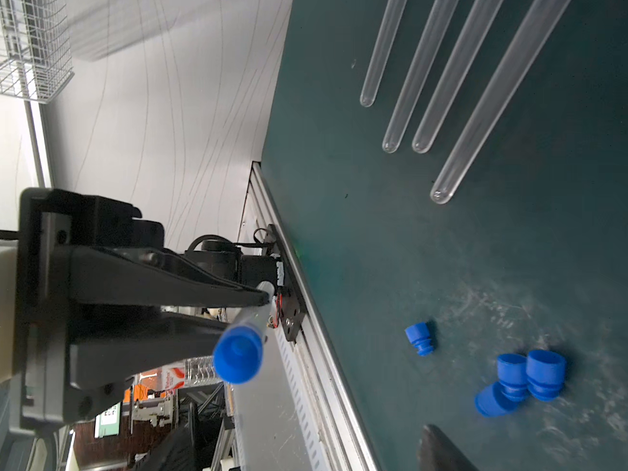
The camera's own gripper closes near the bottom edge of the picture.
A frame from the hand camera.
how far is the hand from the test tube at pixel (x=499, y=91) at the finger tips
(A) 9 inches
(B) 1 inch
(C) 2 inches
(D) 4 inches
(A) 9 inches
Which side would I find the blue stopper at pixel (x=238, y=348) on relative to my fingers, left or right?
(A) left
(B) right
(A) left
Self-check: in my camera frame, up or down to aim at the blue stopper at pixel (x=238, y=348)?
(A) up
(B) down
(A) up
